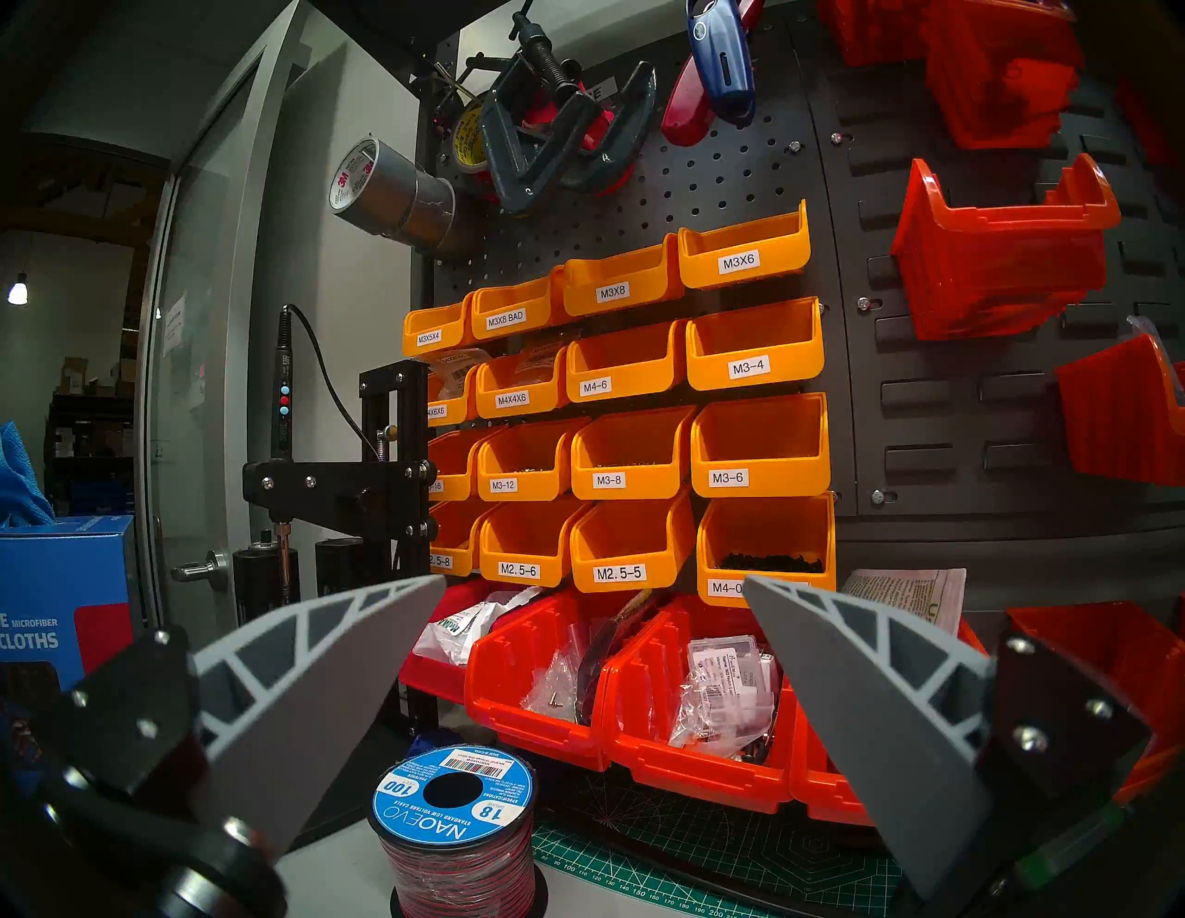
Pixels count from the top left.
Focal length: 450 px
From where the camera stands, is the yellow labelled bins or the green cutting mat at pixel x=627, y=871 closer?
green cutting mat
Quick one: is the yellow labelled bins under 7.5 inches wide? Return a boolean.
true
